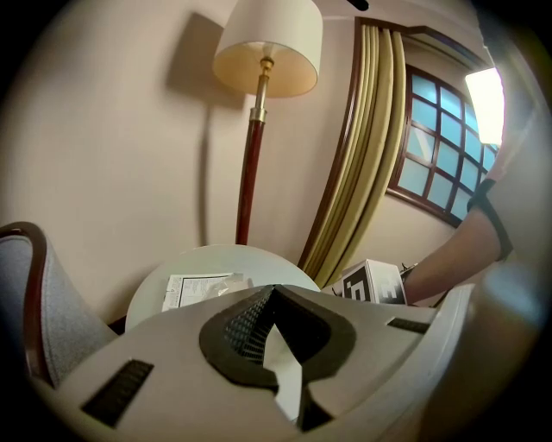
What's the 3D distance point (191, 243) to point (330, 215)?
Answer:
86.9 cm
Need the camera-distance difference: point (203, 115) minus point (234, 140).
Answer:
-23.5 cm
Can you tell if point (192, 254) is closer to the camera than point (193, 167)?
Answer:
Yes
